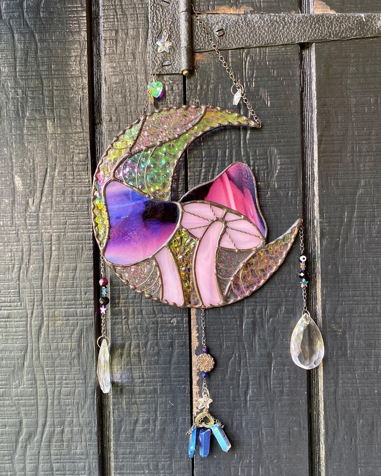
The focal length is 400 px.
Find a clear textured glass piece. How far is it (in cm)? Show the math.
Position in the image: (307, 343)
Opposite edges: (305, 314), (308, 369)
Size in pixels = sqrt((308 - 305)^2 + (369 - 314)^2) = 55 px
Physical size ≈ 5.1 cm
Distance from the camera = focal length * physical size / size in pixels = 400 * 5.1 / 55 = 37.1 cm
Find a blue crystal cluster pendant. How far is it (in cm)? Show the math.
Position in the image: (204, 416)
Opposite edges: (203, 309), (206, 455)
Size in pixels = sqrt((206 - 203)^2 + (455 - 309)^2) = 146 px
Physical size ≈ 13.6 cm
Distance from the camera = focal length * physical size / size in pixels = 400 * 13.6 / 146 = 37.3 cm
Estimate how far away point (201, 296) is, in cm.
36.9
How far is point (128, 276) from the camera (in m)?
0.368
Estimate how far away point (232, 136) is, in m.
0.373
